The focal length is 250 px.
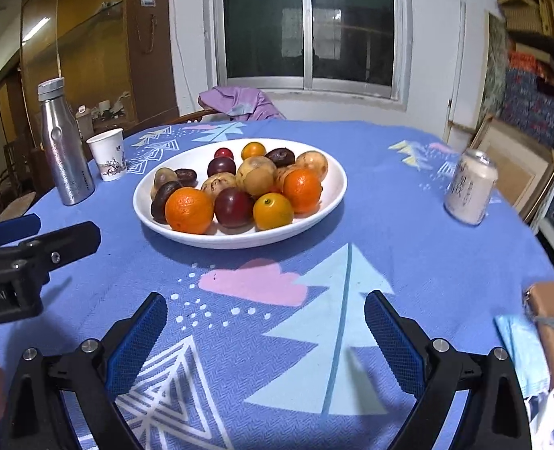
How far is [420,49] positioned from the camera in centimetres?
94.2

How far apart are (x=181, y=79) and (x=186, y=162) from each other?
1.291m

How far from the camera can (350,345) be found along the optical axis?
0.156 meters

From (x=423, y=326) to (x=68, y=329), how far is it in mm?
303

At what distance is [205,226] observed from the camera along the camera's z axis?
22.2cm

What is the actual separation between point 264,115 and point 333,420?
107.9 centimetres

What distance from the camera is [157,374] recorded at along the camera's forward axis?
0.134 m

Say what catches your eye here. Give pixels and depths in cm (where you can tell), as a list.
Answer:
- white plate (329, 203)
- big orange (189, 210): 21.1 cm
- steel bottle (62, 147): 26.5 cm
- paper cup (107, 154): 34.5 cm
- drink can (470, 189): 24.0 cm

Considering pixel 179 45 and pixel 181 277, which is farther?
pixel 179 45

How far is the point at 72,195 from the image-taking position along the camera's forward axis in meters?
0.309

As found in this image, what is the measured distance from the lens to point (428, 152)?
447 millimetres

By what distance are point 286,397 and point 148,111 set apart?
139.6 centimetres

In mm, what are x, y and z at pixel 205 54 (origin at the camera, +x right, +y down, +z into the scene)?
(-410, -1014, 1165)

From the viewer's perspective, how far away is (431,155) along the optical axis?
17.24 inches

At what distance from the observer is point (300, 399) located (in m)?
0.127

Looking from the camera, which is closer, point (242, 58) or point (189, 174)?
point (189, 174)

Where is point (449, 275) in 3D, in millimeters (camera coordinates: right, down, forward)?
(173, 50, 200)

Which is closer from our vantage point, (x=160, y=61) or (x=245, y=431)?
(x=245, y=431)
